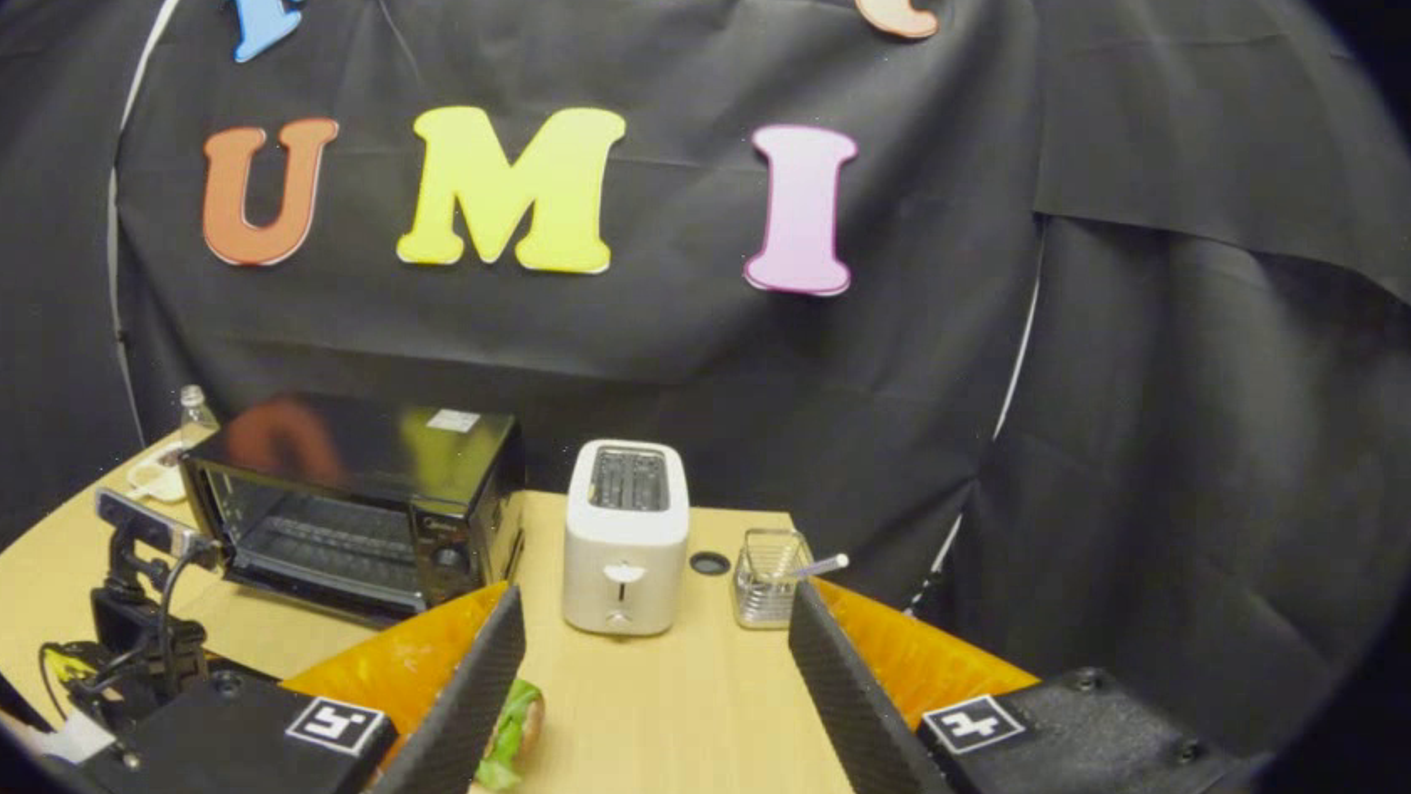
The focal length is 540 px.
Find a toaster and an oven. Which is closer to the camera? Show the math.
Toaster: pixel (618, 529), depth ~ 46.1 cm
Oven: pixel (348, 497), depth ~ 40.3 cm
Compare the depths: 40.3 < 46.1
Closer to the camera: oven
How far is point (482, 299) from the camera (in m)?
0.799
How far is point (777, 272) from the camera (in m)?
0.760
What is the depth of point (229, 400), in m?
0.780
